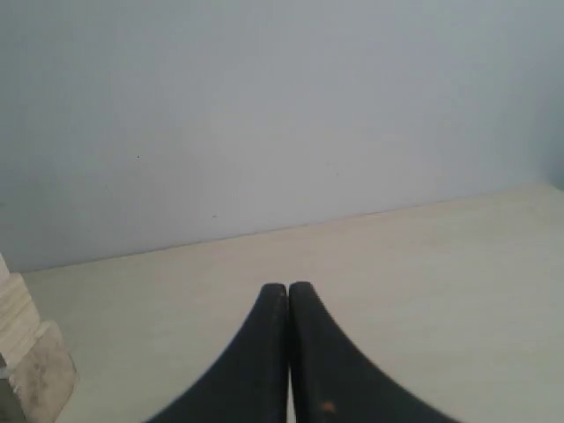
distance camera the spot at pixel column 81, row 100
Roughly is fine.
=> 64 cm
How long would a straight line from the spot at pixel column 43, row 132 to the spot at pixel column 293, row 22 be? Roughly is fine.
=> 40 cm
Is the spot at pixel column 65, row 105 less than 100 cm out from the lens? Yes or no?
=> yes
